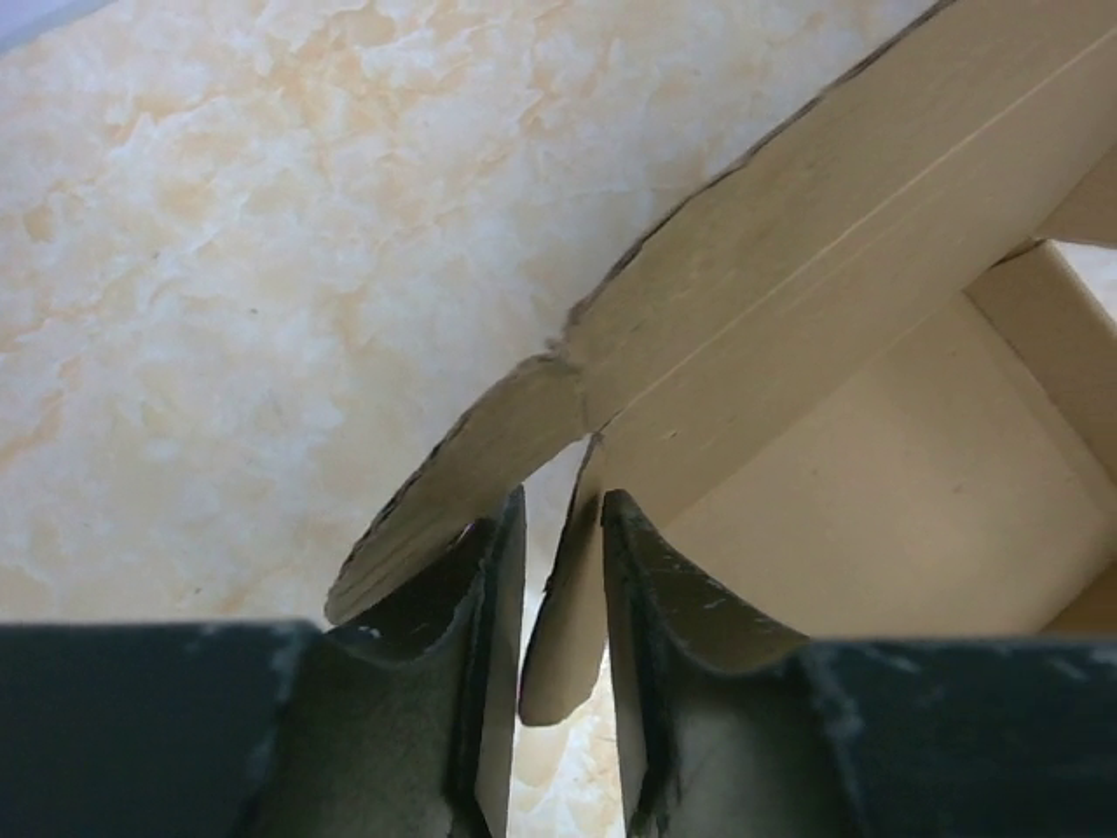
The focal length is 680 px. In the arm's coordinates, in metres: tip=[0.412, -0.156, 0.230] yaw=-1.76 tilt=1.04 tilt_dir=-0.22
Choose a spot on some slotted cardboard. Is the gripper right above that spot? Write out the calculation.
Slotted cardboard: pixel (863, 418)
Where the gripper would land: (559, 523)
Gap right in the image ≈ 0.165 m
Gap up in the image ≈ 0.056 m
Image right, in the arm's axes = (cos(yaw), sin(yaw)) = (cos(-1.76), sin(-1.76)) = (-0.188, -0.982)
Image up, in the arm's axes = (-sin(yaw), cos(yaw)) = (0.982, -0.188)
Move = gap right × image right + gap up × image up = 0.165 × (-0.188, -0.982) + 0.056 × (0.982, -0.188) = (0.024, -0.173) m
New position = tip + move = (0.412, -0.156) + (0.024, -0.173) = (0.436, -0.329) m
Distance to move = √(0.024² + (-0.173)²) = 0.175 m
Lined up (within 0.02 m)? 0.175 ≥ 0.02, so no
